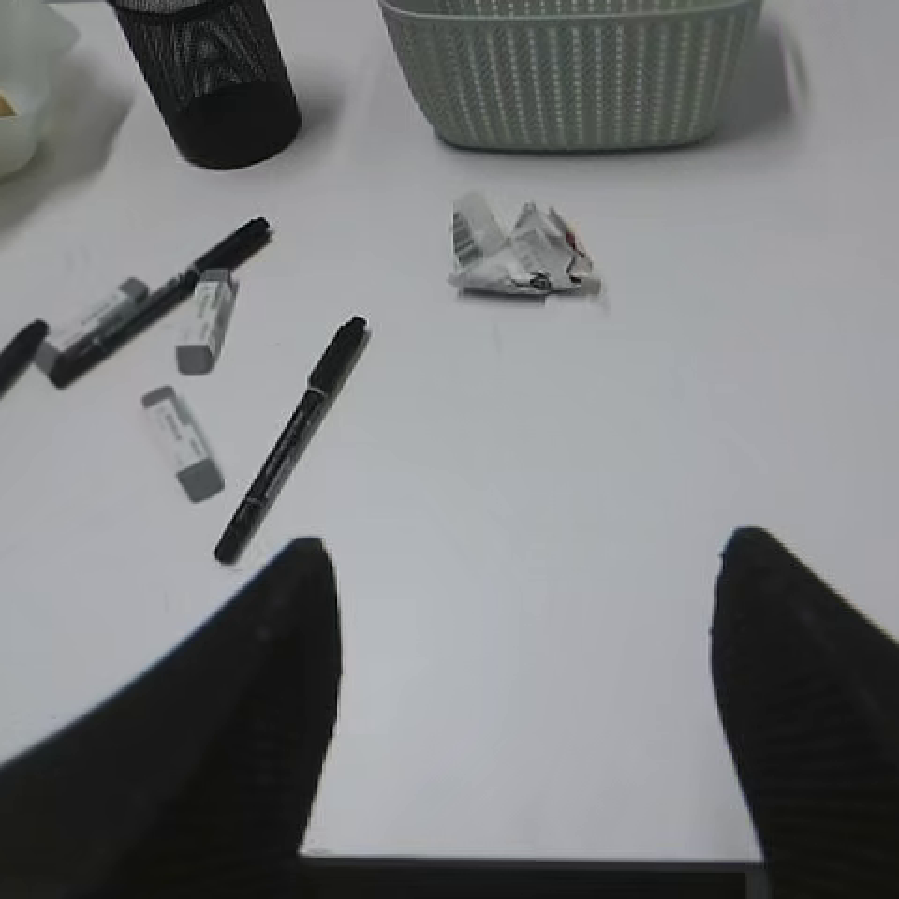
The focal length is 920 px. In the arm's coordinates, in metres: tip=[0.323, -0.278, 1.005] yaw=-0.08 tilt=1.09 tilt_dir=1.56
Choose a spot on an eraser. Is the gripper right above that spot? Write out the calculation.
Eraser: pixel (175, 429)
Going straight down, the gripper lands: below the picture
Offset right in the picture: about -0.176 m
Offset up in the picture: about 0.191 m
Picture right, in the arm's axes = (cos(yaw), sin(yaw)) = (cos(-0.08), sin(-0.08)) = (0.997, -0.080)
Picture up, in the arm's axes = (-sin(yaw), cos(yaw)) = (0.080, 0.997)
Move = offset right * picture right + offset up * picture up = -0.176 * (0.997, -0.080) + 0.191 * (0.080, 0.997) = (-0.160, 0.205) m
Target = tip + move = (0.323, -0.278) + (-0.160, 0.205) = (0.163, -0.073) m
Distance to move = sqrt((-0.160)^2 + 0.205^2) = 0.260 m
Lined up (within 0.02 m)? 0.260 >= 0.02, so no
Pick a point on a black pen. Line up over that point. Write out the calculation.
Black pen: pixel (334, 366)
Going straight down, the gripper lands: below the picture
Offset right in the picture: about -0.110 m
Offset up in the picture: about 0.223 m
Picture right, in the arm's axes = (cos(yaw), sin(yaw)) = (cos(-0.08), sin(-0.08)) = (0.997, -0.080)
Picture up, in the arm's axes = (-sin(yaw), cos(yaw)) = (0.080, 0.997)
Move = offset right * picture right + offset up * picture up = -0.110 * (0.997, -0.080) + 0.223 * (0.080, 0.997) = (-0.092, 0.231) m
Target = tip + move = (0.323, -0.278) + (-0.092, 0.231) = (0.231, -0.047) m
Distance to move = sqrt((-0.092)^2 + 0.231^2) = 0.249 m
Lined up before moving (within 0.02 m)? 0.249 >= 0.02, so no
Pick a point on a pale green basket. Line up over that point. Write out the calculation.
Pale green basket: pixel (545, 75)
Going straight down, the gripper lands: below the picture
Offset right in the picture: about -0.005 m
Offset up in the picture: about 0.367 m
Picture right, in the arm's axes = (cos(yaw), sin(yaw)) = (cos(-0.08), sin(-0.08)) = (0.997, -0.080)
Picture up, in the arm's axes = (-sin(yaw), cos(yaw)) = (0.080, 0.997)
Move = offset right * picture right + offset up * picture up = -0.005 * (0.997, -0.080) + 0.367 * (0.080, 0.997) = (0.024, 0.366) m
Target = tip + move = (0.323, -0.278) + (0.024, 0.366) = (0.347, 0.088) m
Distance to move = sqrt(0.024^2 + 0.366^2) = 0.367 m
Lined up before moving (within 0.02 m)? 0.367 >= 0.02, so no
